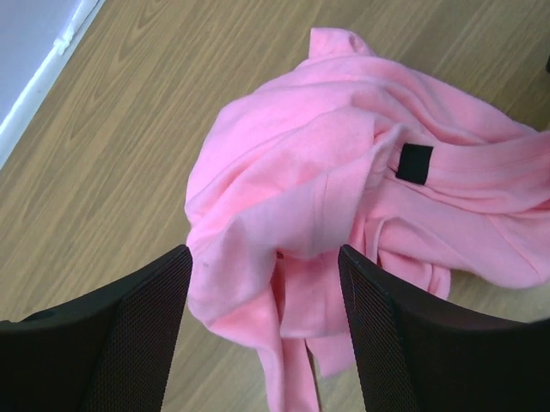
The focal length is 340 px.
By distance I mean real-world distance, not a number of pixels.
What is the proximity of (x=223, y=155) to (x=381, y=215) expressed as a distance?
9.2cm

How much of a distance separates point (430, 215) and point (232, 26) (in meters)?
0.23

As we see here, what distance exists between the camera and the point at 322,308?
0.17 m

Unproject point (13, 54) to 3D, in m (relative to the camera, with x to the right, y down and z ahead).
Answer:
(-0.279, -0.165, 0.352)

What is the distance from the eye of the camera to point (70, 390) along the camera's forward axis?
6.6 cm

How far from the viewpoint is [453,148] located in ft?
0.58

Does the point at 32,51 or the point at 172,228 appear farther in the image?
the point at 32,51

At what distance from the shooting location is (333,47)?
0.22 m

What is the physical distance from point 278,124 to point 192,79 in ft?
0.51

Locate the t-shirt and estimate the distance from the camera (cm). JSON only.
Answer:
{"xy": [344, 171], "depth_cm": 13.3}

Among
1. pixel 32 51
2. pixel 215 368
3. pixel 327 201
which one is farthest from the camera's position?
pixel 32 51

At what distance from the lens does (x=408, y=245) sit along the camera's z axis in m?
0.15

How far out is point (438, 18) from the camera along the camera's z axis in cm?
22.3

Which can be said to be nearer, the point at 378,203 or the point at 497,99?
the point at 378,203

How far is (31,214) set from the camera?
0.34 metres

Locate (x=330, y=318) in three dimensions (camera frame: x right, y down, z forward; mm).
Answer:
(27, 54, 169)

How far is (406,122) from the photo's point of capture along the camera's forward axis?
6.85 inches

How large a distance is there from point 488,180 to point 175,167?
226mm
